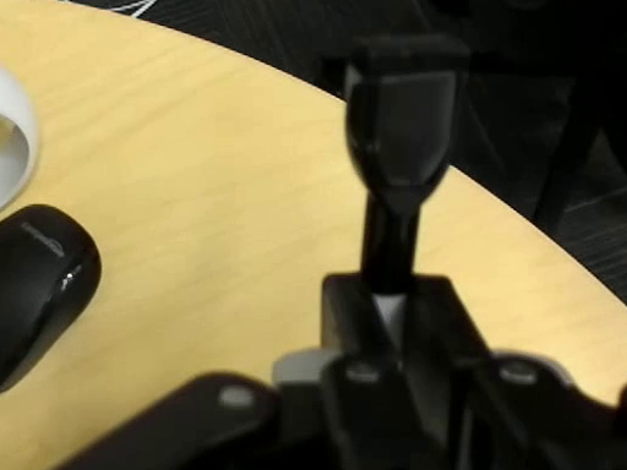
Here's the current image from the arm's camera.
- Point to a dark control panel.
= No dark control panel visible.
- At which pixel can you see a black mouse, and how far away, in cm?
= (6, 301), 37.5 cm
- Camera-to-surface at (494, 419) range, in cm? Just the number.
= 12.4
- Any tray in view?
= No.
